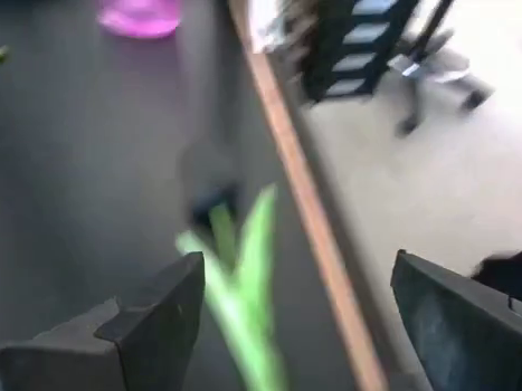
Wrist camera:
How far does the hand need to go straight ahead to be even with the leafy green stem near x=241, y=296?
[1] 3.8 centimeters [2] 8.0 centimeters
2
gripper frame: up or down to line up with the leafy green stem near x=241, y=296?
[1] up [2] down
2
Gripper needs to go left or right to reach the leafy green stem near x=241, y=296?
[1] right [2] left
2
